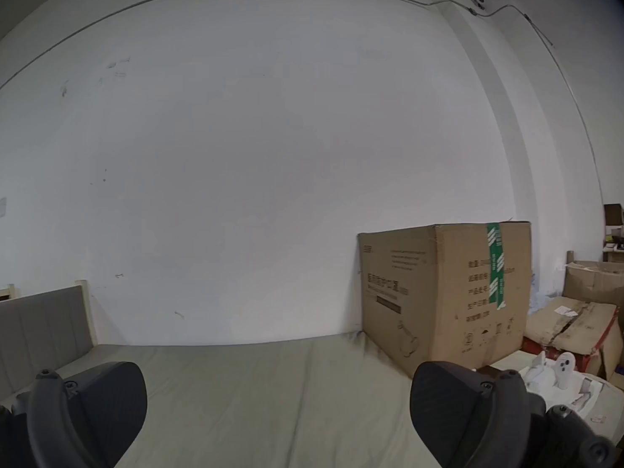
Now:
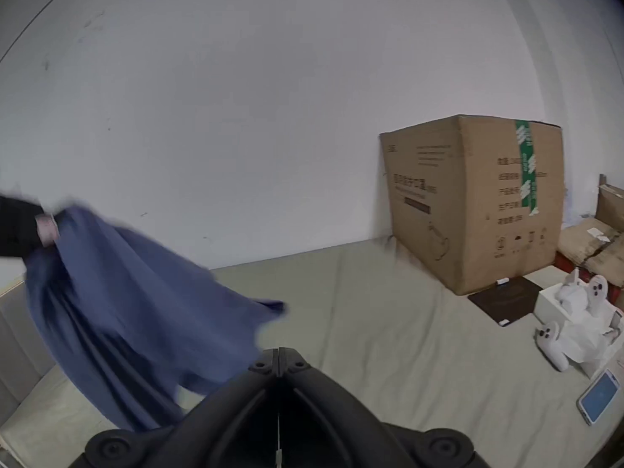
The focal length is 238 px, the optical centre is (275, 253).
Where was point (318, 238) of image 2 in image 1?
[288, 330]
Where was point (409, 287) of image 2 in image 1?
[377, 383]
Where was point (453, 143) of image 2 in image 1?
[427, 250]
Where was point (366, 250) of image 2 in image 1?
[335, 346]
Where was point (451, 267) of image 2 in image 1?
[419, 364]
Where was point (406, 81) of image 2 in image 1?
[387, 184]
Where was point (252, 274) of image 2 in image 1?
[219, 358]
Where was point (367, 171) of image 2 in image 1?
[342, 269]
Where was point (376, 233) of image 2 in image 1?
[346, 327]
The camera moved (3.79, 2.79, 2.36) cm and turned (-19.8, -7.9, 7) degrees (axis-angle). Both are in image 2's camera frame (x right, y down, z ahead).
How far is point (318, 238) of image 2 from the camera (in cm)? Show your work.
Match in image 1: (288, 330)
Lens distortion: small
Without the rotation = (288, 330) rotated by (19.8, 7.9, -7) degrees = (324, 242)
Disparity in x = 324 - 318 = 6 px, too small to triangulate
Depth ≈ 115.0 cm
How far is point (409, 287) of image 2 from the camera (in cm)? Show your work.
Match in image 1: (377, 383)
Lens distortion: too large to triangulate
Depth ≈ 66.2 cm
